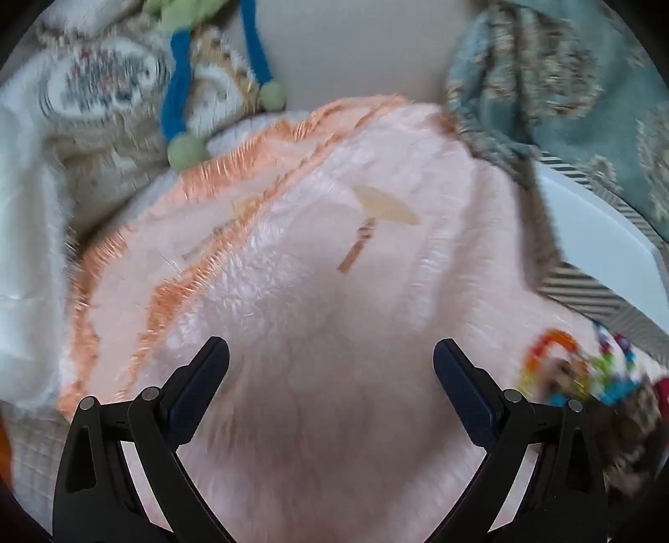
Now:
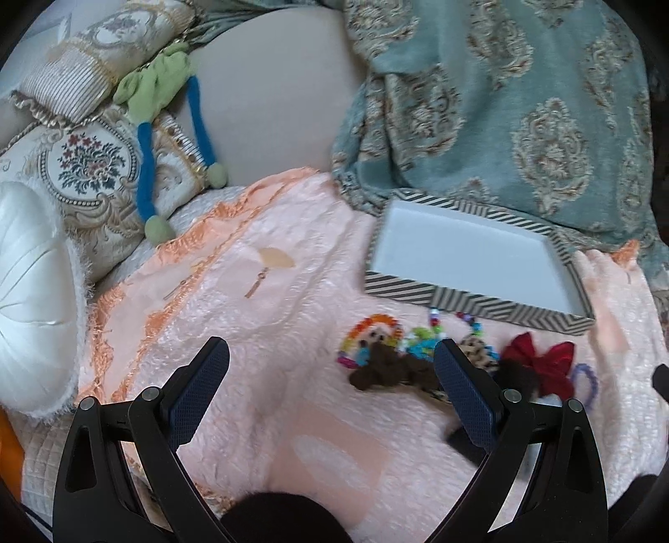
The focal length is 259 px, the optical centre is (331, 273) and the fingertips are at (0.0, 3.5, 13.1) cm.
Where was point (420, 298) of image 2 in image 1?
[600, 311]
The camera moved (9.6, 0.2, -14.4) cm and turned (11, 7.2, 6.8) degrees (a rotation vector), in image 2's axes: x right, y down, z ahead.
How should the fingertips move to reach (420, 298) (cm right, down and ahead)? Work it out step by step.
Same point in image 1: (600, 311)
Lens distortion: too large to triangulate
Depth by eye ≈ 27.8 cm
Right of the camera ≈ 10.0 cm
Down from the camera ≈ 2.7 cm
Offset = (right, down, depth) − fingertips = (10.0, 2.7, 27.8) − (0.0, 3.5, 13.1) = (10.0, -0.8, 14.7) cm
Between the fingers? no
